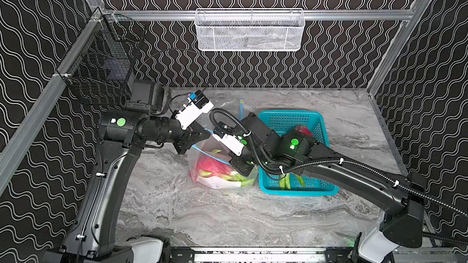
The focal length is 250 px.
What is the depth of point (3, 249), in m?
0.567
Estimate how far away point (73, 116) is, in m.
0.807
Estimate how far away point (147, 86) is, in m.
0.503
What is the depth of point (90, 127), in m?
0.906
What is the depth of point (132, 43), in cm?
107.8
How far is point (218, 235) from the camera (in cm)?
81.6
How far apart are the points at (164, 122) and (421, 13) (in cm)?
100.5
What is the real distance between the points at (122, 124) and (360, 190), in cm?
44.3
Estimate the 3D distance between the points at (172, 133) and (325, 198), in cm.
62.1
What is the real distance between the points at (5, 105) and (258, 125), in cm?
58.2
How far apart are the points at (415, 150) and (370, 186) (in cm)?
65.7
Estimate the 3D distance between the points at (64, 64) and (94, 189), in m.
0.527
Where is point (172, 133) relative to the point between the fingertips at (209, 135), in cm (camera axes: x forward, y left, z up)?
-10.6, 6.9, 1.2
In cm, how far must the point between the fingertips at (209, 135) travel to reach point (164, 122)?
14.8
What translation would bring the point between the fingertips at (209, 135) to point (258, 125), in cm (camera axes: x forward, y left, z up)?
-14.0, -12.3, 3.2
